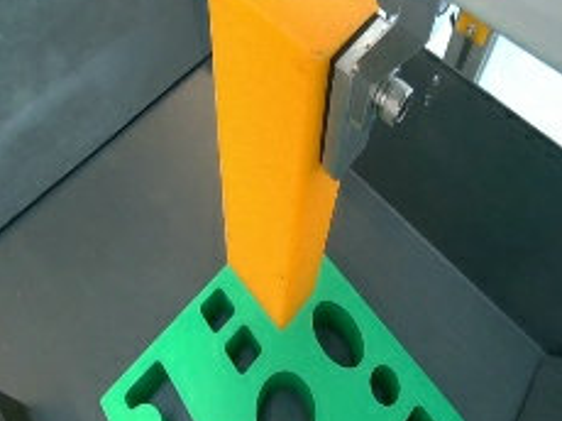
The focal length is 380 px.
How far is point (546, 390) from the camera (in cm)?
36.5
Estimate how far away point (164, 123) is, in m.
0.545
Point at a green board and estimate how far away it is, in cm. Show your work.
Position in the image: (226, 400)
Opposite edges: (123, 375), (423, 375)
Size in the image = 423 - 123 = 300 px
Actual size: about 27.3 cm
Depth = focal length * actual size / size in the image = 380 * 27.3 / 300 = 34.6 cm
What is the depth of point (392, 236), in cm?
46.0
